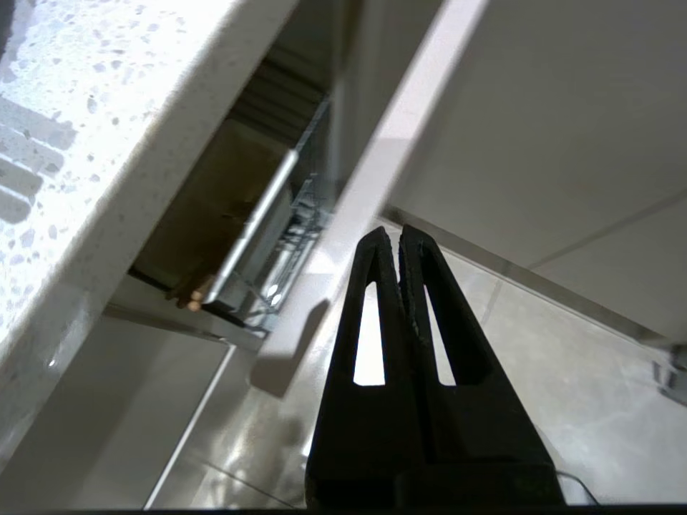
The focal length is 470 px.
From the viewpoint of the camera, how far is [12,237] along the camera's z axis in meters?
0.15

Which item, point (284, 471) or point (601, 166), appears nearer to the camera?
point (601, 166)

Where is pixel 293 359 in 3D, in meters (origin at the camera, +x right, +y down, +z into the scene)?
(-0.022, 0.044, 0.203)

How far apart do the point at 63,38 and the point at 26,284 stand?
9.4cm

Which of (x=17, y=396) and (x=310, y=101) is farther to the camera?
(x=310, y=101)

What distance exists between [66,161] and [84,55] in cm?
4.4

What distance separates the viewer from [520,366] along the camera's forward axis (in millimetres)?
983

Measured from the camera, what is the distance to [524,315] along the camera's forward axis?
1.00 metres

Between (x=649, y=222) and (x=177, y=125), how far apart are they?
2.134 ft

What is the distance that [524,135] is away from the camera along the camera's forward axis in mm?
570

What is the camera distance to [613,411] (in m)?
0.96

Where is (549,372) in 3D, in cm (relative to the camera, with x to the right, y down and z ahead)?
(43.7, 24.5, 97.7)

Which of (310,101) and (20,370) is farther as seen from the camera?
(310,101)

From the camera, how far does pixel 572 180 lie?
61.0 centimetres

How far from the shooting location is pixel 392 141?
23.9 centimetres

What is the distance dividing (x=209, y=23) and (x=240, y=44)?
0.02 meters

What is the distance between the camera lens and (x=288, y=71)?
21.11 inches
